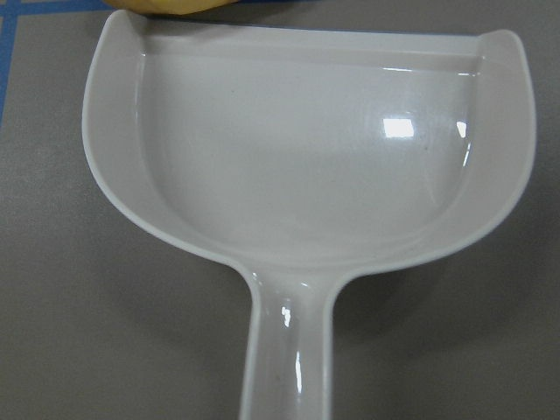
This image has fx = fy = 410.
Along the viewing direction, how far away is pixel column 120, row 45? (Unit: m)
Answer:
Roughly 0.244 m
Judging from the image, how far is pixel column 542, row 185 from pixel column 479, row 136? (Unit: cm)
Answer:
Roughly 4.4 cm
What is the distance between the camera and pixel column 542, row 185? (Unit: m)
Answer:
Roughly 0.230 m
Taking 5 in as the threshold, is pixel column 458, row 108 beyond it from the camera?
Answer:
Yes
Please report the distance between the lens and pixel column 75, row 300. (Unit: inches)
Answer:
Roughly 8.6 in
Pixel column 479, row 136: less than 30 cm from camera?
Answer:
Yes
